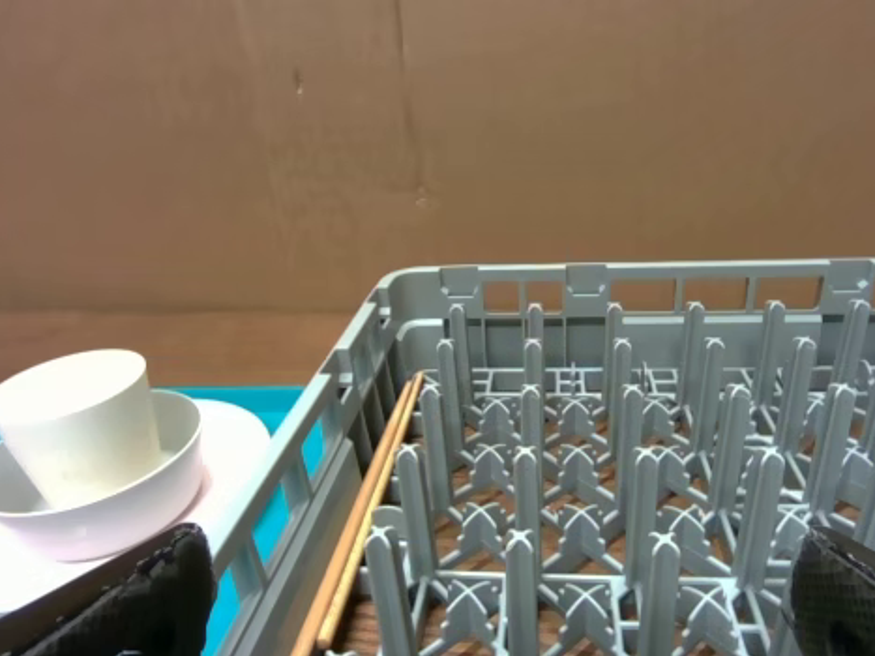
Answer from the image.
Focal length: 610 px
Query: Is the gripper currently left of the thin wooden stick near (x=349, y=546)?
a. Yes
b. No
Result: b
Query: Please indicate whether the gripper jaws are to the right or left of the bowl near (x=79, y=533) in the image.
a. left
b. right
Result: b
